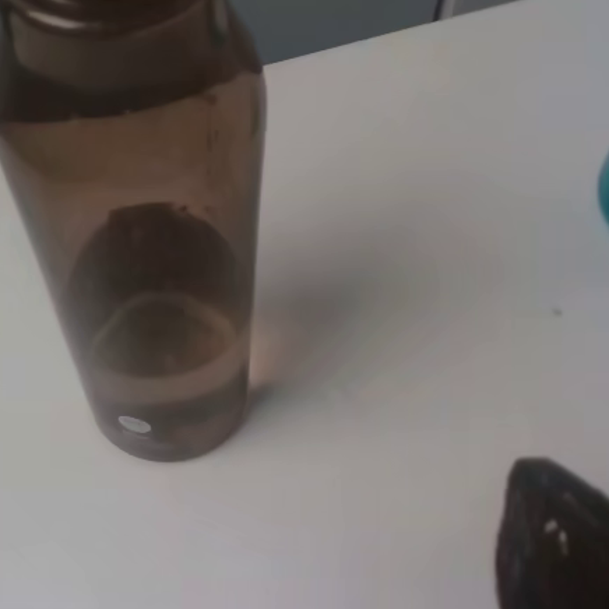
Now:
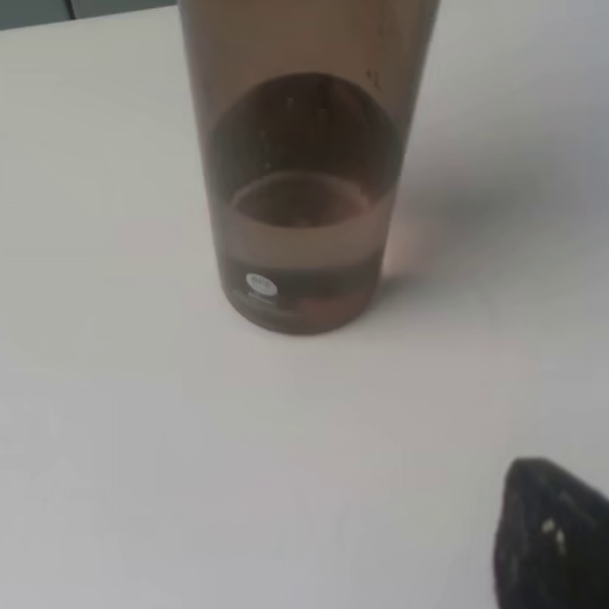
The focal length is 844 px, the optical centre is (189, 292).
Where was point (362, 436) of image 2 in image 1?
[256, 556]
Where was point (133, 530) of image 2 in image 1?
out of view
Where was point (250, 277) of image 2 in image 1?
[122, 419]
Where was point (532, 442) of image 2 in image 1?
[414, 533]
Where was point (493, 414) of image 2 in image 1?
[375, 510]
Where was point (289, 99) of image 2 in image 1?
[139, 268]
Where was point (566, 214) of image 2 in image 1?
[408, 299]
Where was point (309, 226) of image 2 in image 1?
[175, 369]
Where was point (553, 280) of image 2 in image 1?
[408, 365]
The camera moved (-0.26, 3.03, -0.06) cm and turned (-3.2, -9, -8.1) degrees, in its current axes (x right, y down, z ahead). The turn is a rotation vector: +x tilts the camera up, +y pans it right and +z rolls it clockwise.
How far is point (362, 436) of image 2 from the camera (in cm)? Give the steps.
In image 1: (256, 556)
Lens distortion: small
Without the rotation = (256, 556) rotated by (3.2, 9, 8.1) degrees = (354, 526)
Shift in y = 526 - 436 = 90 px
Pixels from centre = 526 - 292 = 234 px
Depth = (focal length × move down - pixels from centre × move ahead) / shift = (844 × 3.03 - 234 × (-0.06)) / 90 = (2557.32 - (-14.04)) / 90 = 2571.36 / 90 = 28.6 cm
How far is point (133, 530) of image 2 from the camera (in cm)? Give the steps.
In image 1: out of view, so can't triangulate
Depth by eye ≈ 27.6 cm
